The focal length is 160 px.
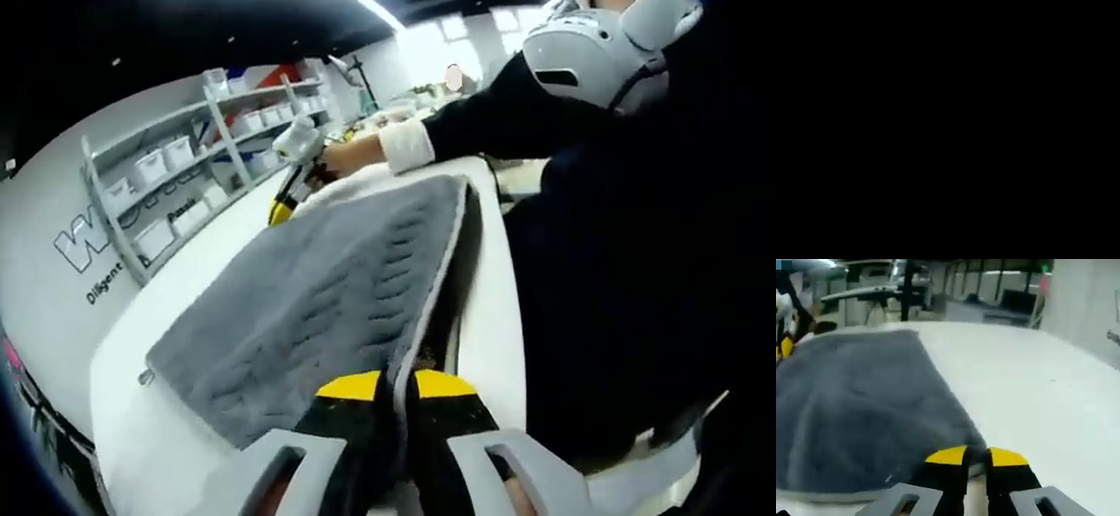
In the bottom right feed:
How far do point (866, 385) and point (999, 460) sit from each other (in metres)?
0.163

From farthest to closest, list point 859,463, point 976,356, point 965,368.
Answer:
point 976,356
point 965,368
point 859,463

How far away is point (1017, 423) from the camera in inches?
6.49

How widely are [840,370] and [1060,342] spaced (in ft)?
2.911

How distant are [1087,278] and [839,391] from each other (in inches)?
109.28

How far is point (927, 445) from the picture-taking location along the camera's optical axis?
121mm

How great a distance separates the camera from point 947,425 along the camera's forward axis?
0.138 metres

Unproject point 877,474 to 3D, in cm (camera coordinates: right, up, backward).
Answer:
(-5.3, -6.3, -9.6)

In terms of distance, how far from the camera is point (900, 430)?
0.130 meters

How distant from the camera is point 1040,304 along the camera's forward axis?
78.93 inches

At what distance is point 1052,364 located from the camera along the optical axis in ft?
1.126

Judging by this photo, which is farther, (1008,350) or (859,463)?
(1008,350)

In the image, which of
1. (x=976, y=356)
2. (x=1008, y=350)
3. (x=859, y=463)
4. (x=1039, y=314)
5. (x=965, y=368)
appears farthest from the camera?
(x=1039, y=314)

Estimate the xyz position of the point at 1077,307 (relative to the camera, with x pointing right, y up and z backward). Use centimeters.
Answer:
(183.6, 114.8, -153.5)

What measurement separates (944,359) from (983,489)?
0.757ft

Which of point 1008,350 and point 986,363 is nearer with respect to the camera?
point 986,363

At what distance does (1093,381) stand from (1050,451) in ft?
1.065

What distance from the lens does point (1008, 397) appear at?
0.673ft

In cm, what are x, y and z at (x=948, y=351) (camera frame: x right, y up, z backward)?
(-0.1, 7.3, -32.5)

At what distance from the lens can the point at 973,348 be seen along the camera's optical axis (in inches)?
14.10

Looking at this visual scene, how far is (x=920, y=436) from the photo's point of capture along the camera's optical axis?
127 millimetres

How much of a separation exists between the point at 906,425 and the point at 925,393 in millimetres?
48
